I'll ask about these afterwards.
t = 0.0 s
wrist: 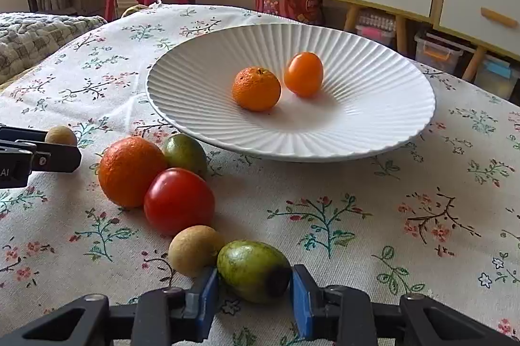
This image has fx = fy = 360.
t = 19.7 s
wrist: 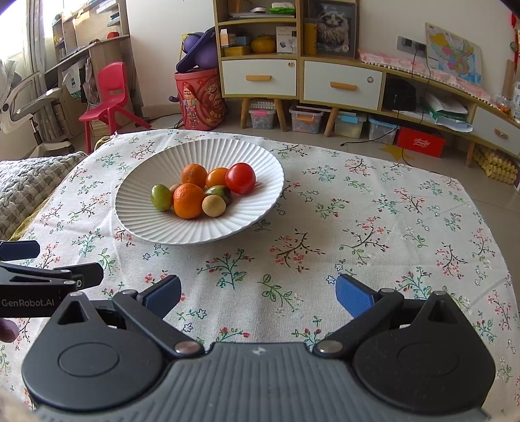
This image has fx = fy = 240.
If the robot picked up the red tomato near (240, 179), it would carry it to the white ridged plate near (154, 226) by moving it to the left in the frame.
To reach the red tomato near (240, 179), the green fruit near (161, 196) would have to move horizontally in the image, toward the right.
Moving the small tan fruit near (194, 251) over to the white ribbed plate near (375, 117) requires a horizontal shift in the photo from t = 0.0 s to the right.
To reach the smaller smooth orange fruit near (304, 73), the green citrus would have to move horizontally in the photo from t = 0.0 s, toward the right.
